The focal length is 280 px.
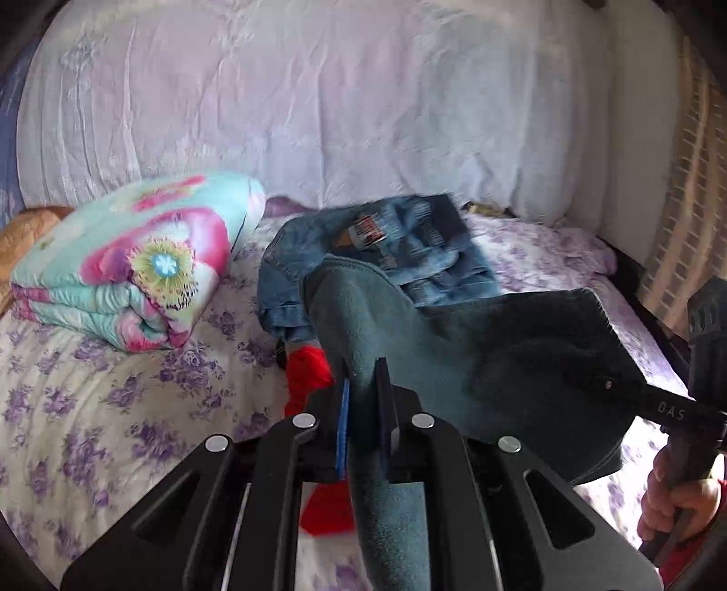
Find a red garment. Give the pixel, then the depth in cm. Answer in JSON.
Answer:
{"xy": [309, 377], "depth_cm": 23.1}

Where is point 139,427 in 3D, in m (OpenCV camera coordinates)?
(-0.200, 0.117, 0.172)

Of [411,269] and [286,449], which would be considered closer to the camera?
[286,449]

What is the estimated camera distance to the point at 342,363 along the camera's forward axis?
10.9 cm

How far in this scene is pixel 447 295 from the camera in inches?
10.89

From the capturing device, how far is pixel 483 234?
1.877ft

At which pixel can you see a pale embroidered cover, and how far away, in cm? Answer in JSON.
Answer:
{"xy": [318, 100], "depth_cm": 48.0}

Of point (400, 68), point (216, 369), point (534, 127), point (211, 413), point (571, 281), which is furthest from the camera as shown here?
point (571, 281)

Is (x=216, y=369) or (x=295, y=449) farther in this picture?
(x=216, y=369)

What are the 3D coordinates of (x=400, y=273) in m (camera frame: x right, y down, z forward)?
(0.036, -0.022, 0.256)

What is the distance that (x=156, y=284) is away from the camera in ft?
0.759

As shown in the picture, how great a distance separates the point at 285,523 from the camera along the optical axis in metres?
0.039

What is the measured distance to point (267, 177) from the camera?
565mm

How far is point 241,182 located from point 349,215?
0.315 m

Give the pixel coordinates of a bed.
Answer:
(91,409)

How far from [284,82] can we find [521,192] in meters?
0.614

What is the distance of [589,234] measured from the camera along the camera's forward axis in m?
0.608

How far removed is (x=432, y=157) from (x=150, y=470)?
2.235 feet

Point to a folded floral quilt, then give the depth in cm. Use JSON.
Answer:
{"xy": [136, 263], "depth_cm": 22.0}

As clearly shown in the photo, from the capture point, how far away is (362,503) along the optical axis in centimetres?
8.6

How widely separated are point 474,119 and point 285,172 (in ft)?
1.457
